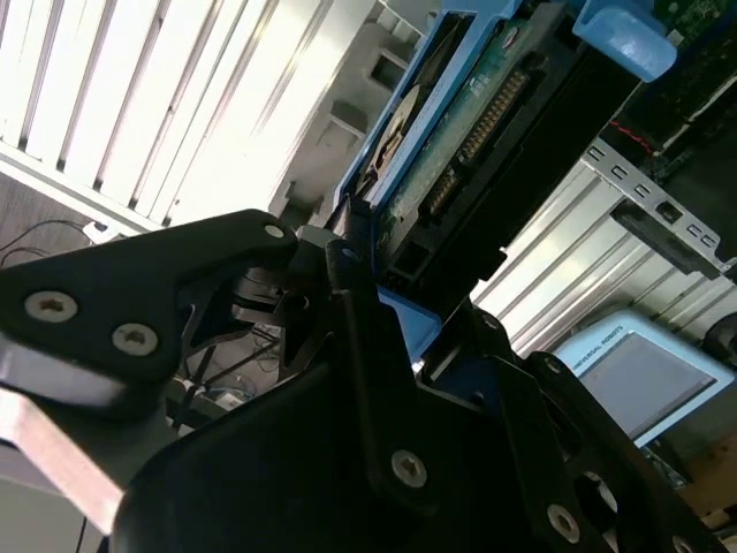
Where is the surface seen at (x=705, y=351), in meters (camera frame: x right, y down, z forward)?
(0.442, 0.101, 0.589)

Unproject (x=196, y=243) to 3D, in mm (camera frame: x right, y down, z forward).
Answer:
(-35, -6, 94)

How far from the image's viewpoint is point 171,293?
3.12 inches

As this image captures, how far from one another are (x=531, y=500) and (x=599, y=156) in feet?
0.893

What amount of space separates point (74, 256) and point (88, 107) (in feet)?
1.536

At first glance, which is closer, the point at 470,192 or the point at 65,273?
the point at 65,273

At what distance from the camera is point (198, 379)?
1322 millimetres

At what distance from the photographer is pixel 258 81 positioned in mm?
434

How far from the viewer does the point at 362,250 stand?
0.418 ft

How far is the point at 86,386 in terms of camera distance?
0.204 feet

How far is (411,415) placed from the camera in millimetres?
74

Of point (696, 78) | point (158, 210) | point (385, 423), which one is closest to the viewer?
point (385, 423)

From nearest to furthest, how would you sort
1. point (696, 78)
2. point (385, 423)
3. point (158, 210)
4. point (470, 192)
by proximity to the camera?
point (385, 423) < point (470, 192) < point (696, 78) < point (158, 210)

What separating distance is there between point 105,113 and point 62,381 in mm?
483

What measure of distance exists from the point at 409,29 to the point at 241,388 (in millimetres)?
1628

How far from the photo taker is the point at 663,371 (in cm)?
57.7

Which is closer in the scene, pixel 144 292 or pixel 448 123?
pixel 144 292

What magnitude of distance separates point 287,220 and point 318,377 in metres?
0.406

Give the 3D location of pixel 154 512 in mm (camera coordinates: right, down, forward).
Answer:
(-24, 27, 52)

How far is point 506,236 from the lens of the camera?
0.120 meters

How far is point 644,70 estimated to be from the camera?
96 millimetres

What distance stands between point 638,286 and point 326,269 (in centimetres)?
54.9

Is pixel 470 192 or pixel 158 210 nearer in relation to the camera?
pixel 470 192
